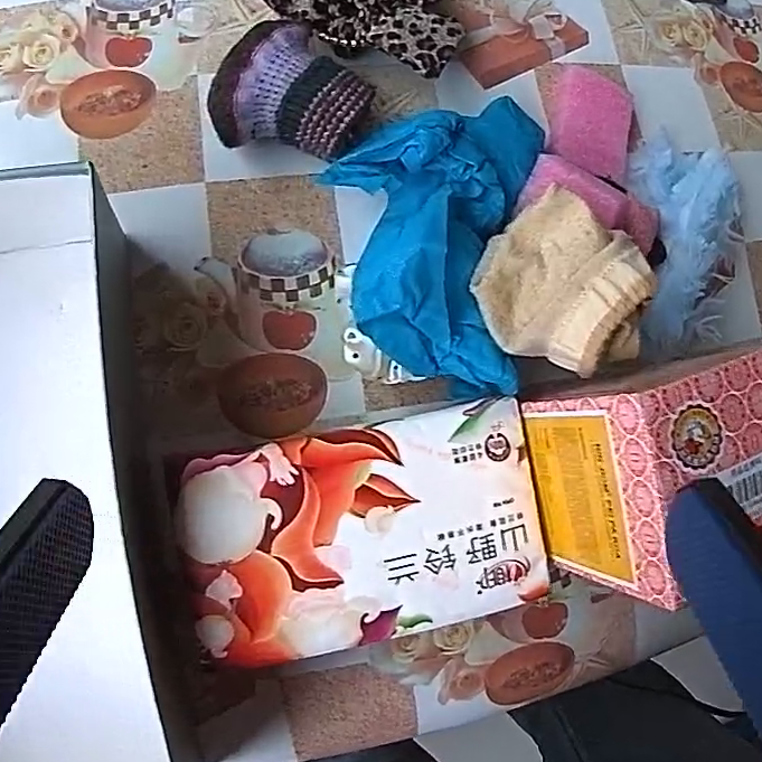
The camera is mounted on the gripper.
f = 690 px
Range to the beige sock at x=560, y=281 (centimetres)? 26.8 centimetres
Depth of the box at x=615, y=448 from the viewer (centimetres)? 22.0 centimetres
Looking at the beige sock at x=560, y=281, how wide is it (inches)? 2.8 inches
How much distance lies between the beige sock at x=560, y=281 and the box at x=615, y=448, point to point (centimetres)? 7.5 centimetres
